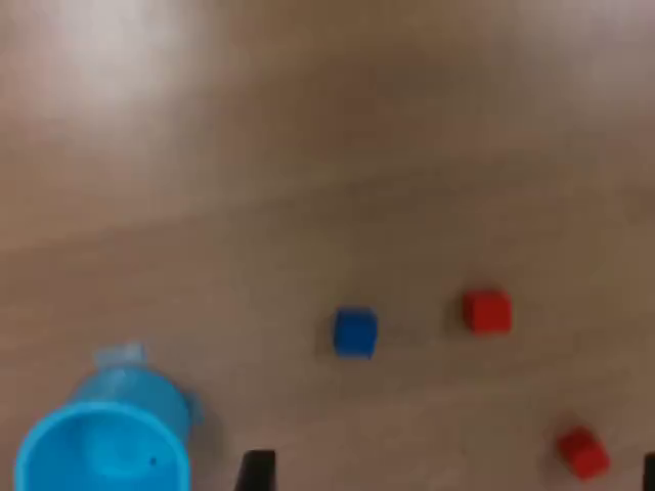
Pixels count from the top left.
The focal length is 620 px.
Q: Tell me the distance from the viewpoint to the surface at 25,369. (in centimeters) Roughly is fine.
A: 42 centimeters.
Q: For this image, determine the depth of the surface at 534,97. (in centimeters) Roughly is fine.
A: 42 centimeters.
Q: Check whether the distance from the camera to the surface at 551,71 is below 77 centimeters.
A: Yes.
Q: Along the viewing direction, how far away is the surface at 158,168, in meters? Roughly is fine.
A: 0.41 meters.
